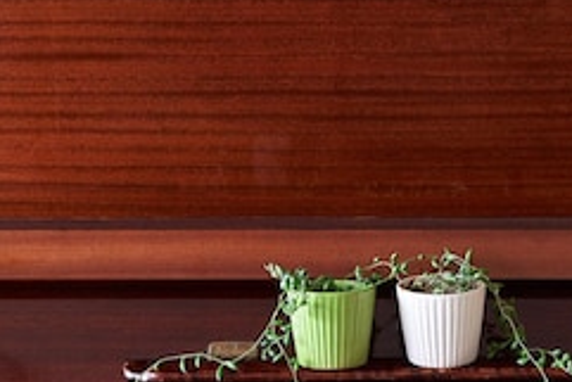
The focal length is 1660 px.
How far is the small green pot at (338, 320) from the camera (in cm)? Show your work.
Opposite edges: (333, 280), (333, 373)
Actual size ≈ 11.0 cm
Apparent size = 373 − 280 = 93 px
Distance = focal length × actual size / apparent size = 1660 × 11.0 / 93 = 196.3 cm
